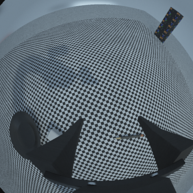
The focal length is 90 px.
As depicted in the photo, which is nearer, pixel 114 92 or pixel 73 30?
pixel 114 92

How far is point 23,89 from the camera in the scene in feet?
0.75

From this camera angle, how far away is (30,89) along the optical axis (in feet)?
0.75

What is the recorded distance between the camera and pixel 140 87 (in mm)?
241

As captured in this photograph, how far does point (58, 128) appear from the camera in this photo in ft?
0.67

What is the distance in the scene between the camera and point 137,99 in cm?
23.0

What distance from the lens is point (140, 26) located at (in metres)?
0.36

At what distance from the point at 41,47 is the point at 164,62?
1.828ft

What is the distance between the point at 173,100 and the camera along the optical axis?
0.769 ft

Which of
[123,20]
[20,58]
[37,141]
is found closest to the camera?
[37,141]

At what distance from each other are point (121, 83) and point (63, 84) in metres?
0.17

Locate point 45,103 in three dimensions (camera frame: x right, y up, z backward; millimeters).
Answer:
(-149, -21, -218)

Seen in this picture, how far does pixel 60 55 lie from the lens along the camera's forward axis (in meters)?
0.26

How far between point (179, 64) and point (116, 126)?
276.8 cm

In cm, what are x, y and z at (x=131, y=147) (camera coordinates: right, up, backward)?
(9.4, -14.1, -19.3)

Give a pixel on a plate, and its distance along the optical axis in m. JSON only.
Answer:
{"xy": [24, 133], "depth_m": 0.186}

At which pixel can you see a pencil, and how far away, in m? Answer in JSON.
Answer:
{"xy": [130, 137], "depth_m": 0.195}

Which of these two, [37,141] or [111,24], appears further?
[111,24]

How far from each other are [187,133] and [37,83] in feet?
2.06
